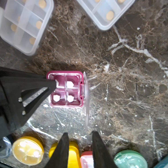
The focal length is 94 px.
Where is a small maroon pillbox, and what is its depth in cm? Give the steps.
Position in the image: (66, 89)
Endpoints: (48, 97), (88, 96)
Size in the image = sqrt((88 - 48)^2 + (97 - 96)^2) = 40 px
Actual size ≈ 7.7 cm
Depth = focal length * actual size / size in the image = 94 * 7.7 / 40 = 18.1 cm
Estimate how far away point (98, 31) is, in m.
0.162
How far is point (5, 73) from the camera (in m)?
0.133
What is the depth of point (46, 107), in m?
0.207
